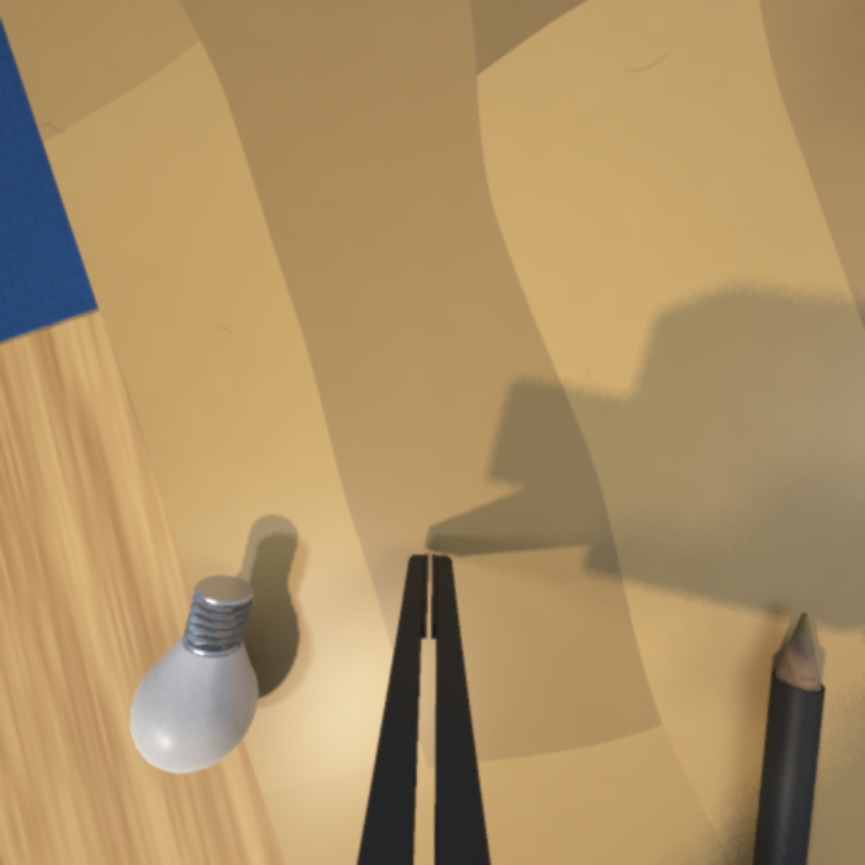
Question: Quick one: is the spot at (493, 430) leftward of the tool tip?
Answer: No

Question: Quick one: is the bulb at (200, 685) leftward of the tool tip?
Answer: Yes

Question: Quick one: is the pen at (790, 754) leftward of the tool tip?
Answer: No

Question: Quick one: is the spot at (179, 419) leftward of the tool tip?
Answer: Yes

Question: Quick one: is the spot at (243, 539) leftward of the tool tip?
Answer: Yes

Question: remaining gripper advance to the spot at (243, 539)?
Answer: Around 1.3 cm forward.

